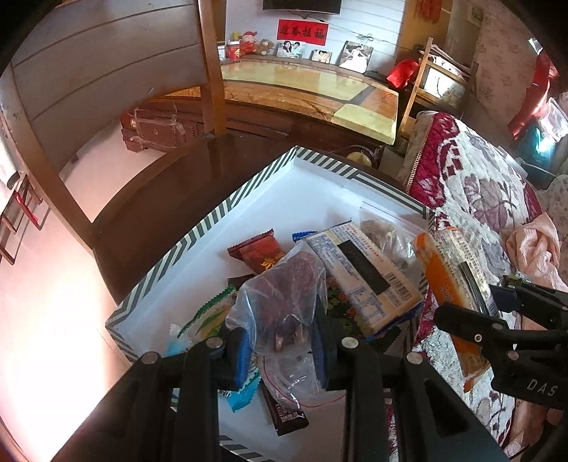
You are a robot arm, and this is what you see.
[request] Relative to the camera, is point <174, 306> nearer than point <227, 109>?
[1] Yes [2] No
[reply] [1] Yes
[request] Relative to the camera, is point <235, 220> nearer than point <108, 166>?
[1] No [2] Yes
[reply] [2] Yes
[request] Relative to the camera, is point <376, 138> nearer than point <239, 221>?
[1] No [2] Yes
[reply] [1] No
[request] More than 0.098 m between the camera and point <228, 225>?
[1] Yes [2] No
[reply] [1] Yes
[request] Find the distance between point <174, 306> and point <235, 220>.
[1] 0.116 m [2] 0.059 m
[reply] [1] 0.116 m
[request] Say how far point <376, 138> is from point <108, 166>.
[1] 1.460 m [2] 5.530 m [3] 2.841 m
[reply] [1] 1.460 m
[request] Give me the direct distance from point <239, 221> to point <228, 225>.
[1] 0.024 m [2] 0.014 m
[reply] [2] 0.014 m
